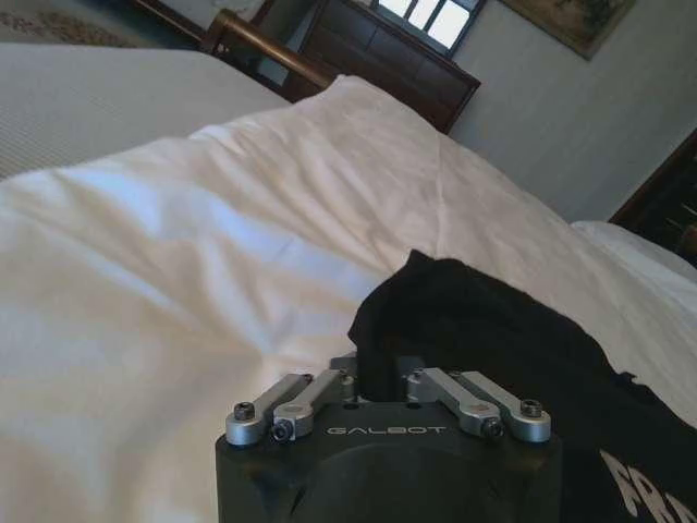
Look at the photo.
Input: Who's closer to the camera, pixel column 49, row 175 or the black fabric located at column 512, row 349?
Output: pixel column 49, row 175
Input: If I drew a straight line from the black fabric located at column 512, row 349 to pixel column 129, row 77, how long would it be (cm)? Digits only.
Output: 94.9
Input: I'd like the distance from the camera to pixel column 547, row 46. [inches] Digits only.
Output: 120.2
